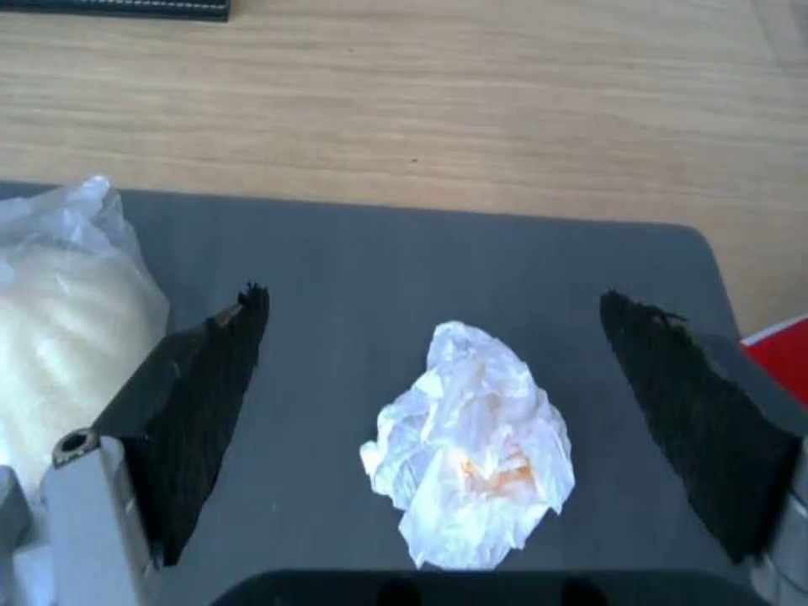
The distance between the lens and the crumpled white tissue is one hundred sixty-four millimetres.
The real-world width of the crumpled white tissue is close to seventy-nine millimetres.
